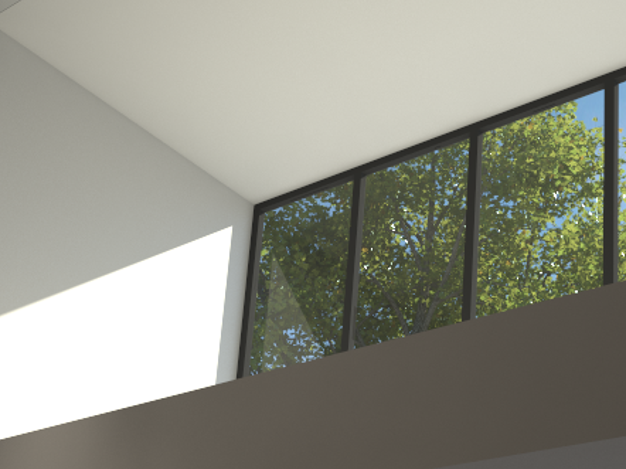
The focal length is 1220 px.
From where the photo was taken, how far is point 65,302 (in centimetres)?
707

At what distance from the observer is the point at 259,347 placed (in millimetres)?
8099

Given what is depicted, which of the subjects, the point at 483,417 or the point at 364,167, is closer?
the point at 483,417

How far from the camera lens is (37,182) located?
7.16m

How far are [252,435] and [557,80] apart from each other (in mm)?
3633

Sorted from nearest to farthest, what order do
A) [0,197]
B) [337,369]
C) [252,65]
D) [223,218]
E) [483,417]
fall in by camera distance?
[483,417] → [337,369] → [0,197] → [252,65] → [223,218]

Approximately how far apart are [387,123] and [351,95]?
1.14ft

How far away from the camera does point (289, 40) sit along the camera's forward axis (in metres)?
7.18

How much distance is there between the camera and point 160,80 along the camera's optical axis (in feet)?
24.8

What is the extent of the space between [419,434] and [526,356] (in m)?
0.43

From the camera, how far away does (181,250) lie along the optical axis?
7994 millimetres

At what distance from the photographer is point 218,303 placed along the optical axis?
8143 millimetres

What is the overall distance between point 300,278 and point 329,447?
13.0 feet

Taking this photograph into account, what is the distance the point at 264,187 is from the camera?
8519 millimetres

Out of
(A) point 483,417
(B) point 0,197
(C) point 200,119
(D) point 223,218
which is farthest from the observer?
(D) point 223,218

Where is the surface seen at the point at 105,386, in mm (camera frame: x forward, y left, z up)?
(7132, 1221, -878)

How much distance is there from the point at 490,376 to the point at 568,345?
0.27 m

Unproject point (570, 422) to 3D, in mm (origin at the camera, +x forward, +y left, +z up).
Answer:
(3646, -769, -558)

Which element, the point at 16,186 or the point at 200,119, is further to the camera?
the point at 200,119

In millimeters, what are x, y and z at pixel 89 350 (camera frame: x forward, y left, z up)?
(7113, 1302, -668)

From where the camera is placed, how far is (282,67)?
7.39 metres

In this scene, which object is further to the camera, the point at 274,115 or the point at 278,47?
the point at 274,115

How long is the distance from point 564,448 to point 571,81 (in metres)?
4.03
